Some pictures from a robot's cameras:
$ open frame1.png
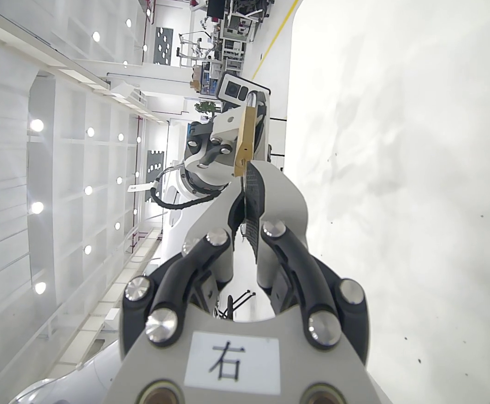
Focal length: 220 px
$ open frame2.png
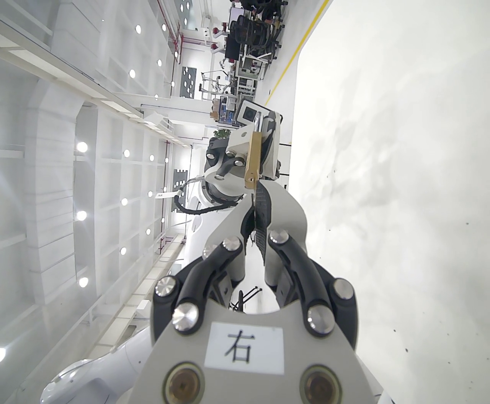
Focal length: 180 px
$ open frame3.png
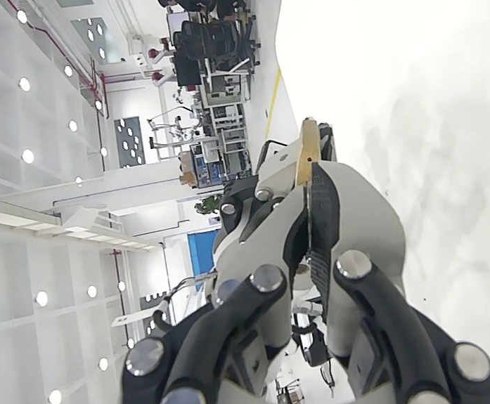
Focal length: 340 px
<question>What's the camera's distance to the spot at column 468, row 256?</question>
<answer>8.5 in</answer>
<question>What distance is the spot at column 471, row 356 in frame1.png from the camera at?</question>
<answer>6.1 in</answer>
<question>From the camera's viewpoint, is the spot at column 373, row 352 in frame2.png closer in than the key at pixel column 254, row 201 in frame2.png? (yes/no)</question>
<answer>no</answer>
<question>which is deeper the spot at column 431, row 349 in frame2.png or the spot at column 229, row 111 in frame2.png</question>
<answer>the spot at column 229, row 111 in frame2.png</answer>
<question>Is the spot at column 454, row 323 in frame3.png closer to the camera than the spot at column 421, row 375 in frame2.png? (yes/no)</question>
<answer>no</answer>
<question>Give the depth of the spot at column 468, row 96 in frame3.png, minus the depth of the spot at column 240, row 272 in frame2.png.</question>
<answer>2.8 in</answer>
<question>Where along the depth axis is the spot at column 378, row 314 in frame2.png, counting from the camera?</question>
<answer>9.4 in</answer>
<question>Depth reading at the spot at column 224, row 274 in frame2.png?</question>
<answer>3.8 in</answer>
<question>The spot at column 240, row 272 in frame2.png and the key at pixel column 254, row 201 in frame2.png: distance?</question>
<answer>2.2 in</answer>
